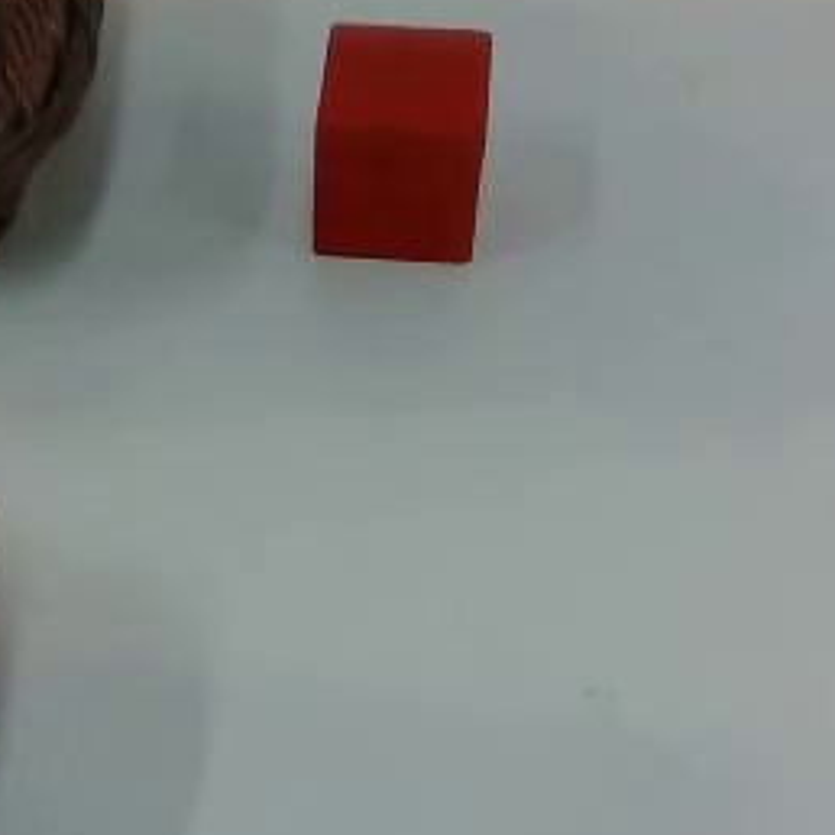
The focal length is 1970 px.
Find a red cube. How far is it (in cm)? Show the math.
Position in the image: (402, 137)
Edge pixels: (394, 261), (408, 25)
Span in pixels = √((408 − 394)² + (261 − 25)²) = 236 px
Real span ≈ 6.9 cm
Distance from the camera = focal length × real span ÷ span in pixels = 1970 × 6.9 ÷ 236 = 57.6 cm
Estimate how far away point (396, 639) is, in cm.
50.3
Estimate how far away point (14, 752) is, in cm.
48.3
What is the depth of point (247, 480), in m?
0.54
